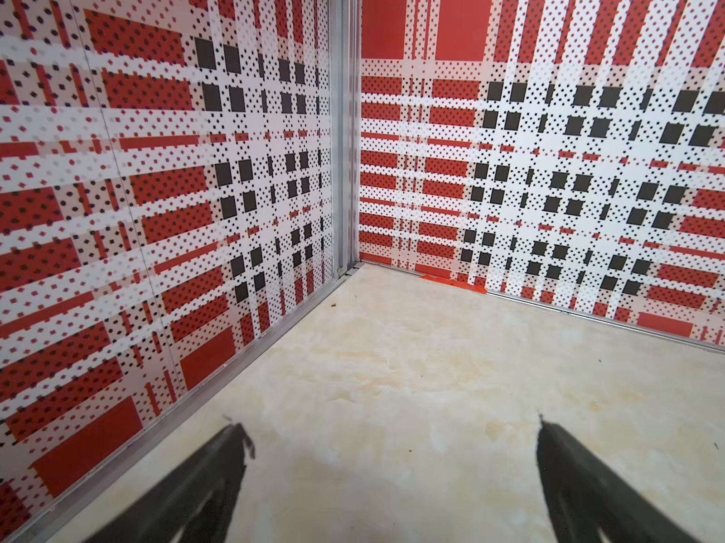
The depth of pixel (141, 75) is 25.9 centimeters.
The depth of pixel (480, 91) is 41.7 centimeters.
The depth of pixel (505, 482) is 22.6 centimeters.
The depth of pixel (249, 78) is 34.5 centimeters.
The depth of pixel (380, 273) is 52.0 centimeters.
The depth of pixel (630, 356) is 34.3 centimeters.
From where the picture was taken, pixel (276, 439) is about 26.1 centimeters away.
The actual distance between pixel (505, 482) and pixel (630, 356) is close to 25.2 centimeters.
